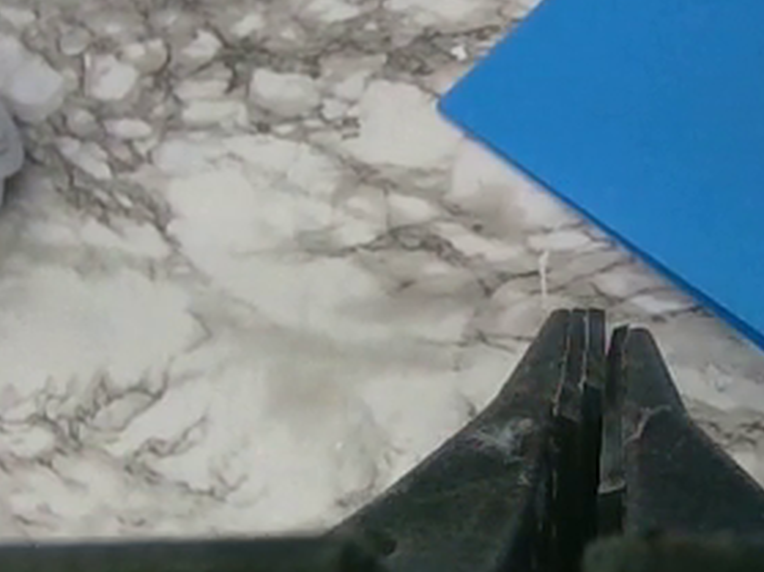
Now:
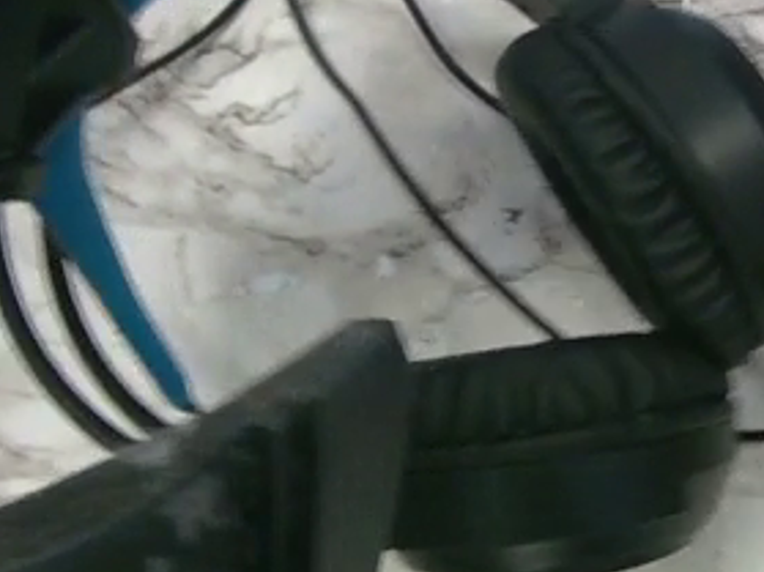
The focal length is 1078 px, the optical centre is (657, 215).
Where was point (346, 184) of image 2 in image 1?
[260, 496]
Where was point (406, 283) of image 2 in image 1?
out of view
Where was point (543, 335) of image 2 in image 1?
out of view
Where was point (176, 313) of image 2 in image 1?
out of view
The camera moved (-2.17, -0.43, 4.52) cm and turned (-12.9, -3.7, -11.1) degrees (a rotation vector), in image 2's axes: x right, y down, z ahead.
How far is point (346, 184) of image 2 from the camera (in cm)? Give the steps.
Match in image 1: (260, 496)
Lens distortion: small
With the camera's turn undone = (260, 496) rotated by (12.9, 3.7, 11.1) degrees = (324, 175)
Parallax in x = 324 - 346 = -22 px
Pixels from centre = 324 - 657 = -333 px
Depth = (focal length × move right - pixels from centre × move ahead) / parallax = (1078 × (-2.17) - (-333) × 4.52) / (-22) = (-2339.26 - (-1505.16)) / (-22) = -834.1 / (-22) = 37.9 cm
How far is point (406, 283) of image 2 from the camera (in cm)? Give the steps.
Match in image 1: out of view, so can't triangulate
Depth ≈ 35.6 cm
